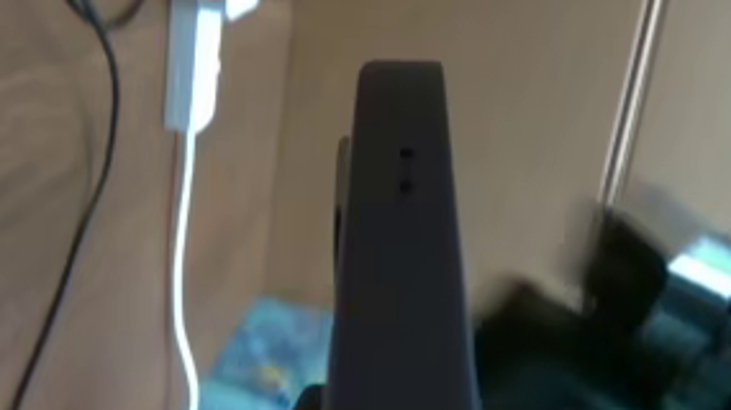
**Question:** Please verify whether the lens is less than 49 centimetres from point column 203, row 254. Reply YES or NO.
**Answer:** NO

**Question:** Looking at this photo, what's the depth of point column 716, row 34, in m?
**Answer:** 0.982

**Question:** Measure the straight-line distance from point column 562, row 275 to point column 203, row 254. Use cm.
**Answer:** 49.6

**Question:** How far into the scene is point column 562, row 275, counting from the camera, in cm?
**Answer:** 111.7

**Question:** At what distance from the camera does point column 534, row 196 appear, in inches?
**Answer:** 42.8

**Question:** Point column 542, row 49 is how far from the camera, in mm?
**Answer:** 1024

